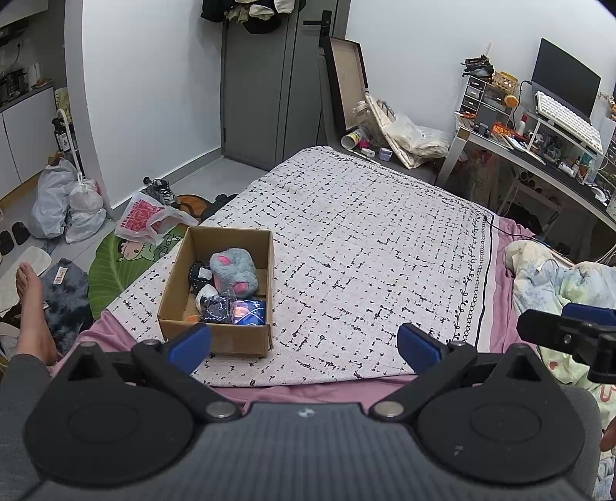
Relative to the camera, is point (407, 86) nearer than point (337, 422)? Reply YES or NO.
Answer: NO.
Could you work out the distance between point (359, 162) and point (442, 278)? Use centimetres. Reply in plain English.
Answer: distance from point (359, 162) to point (442, 278) is roughly 53.1 centimeters
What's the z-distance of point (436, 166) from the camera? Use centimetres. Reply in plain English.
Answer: The photo places point (436, 166) at a depth of 104.5 centimeters.
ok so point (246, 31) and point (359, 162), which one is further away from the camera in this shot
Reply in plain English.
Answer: In this photo, of point (246, 31) and point (359, 162), the more distant one is point (246, 31).
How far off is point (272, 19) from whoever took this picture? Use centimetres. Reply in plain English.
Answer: Relative to the camera, point (272, 19) sits at a depth of 106.6 centimeters.
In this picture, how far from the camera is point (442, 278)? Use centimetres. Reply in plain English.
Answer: Seen from the camera, point (442, 278) lies at a depth of 54.3 centimeters.
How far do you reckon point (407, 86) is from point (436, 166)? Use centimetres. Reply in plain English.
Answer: The distance separating point (407, 86) and point (436, 166) is roughly 42.0 centimeters.
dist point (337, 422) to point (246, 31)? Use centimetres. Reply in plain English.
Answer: distance from point (337, 422) to point (246, 31) is roughly 179.6 centimeters
